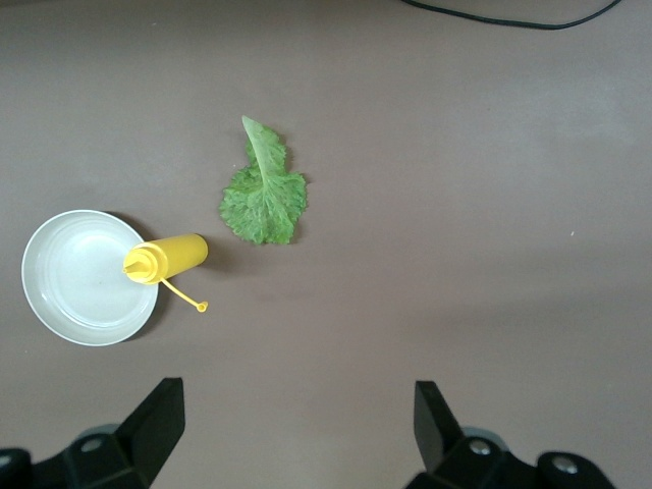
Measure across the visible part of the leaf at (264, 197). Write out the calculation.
True span ≈ 14.4 cm
Opposite edges: (253, 241), (279, 141)
Apparent span = √((279 − 253)² + (241 − 141)²) = 103 px
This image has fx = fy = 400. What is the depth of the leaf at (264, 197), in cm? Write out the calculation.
Distance = focal length × true span ÷ apparent span = 400 × 14.4 ÷ 103 = 55.9 cm
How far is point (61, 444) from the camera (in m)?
0.620
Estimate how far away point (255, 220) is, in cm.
54.8
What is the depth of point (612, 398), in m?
0.571
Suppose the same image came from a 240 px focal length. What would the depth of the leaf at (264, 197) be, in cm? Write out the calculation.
Distance = focal length × true span ÷ apparent span = 240 × 14.4 ÷ 103 = 33.6 cm
